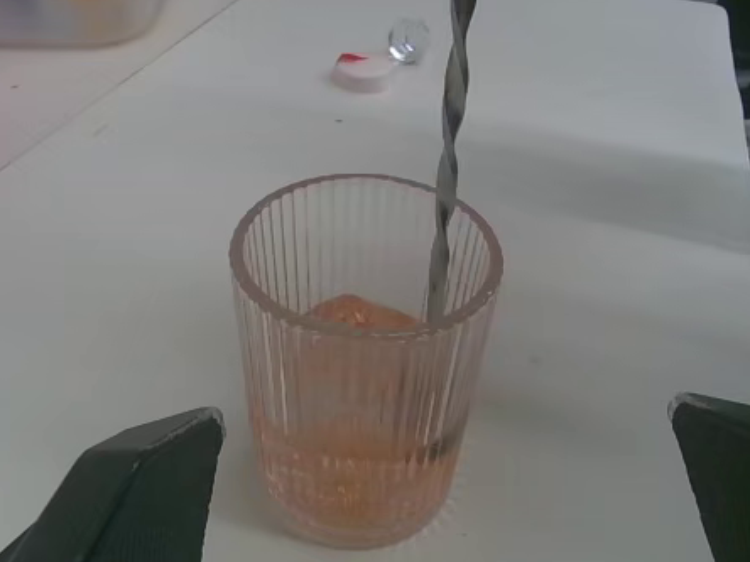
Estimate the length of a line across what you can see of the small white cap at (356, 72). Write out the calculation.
Real span ≈ 3.8 cm
Edges: (333, 71), (391, 74)
Apparent span = √((391 − 333)² + (74 − 71)²) = 58 px
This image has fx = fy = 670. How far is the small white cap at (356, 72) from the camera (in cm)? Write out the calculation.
Distance from the camera = focal length × real span / apparent span = 670 × 3.8 / 58 = 43.9 cm
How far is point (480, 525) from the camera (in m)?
0.220
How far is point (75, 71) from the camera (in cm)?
43.8
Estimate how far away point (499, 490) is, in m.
0.230
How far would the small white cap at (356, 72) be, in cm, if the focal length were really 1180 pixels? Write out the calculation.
Distance from the camera = focal length × real span / apparent span = 1180 × 3.8 / 58 = 77.3 cm
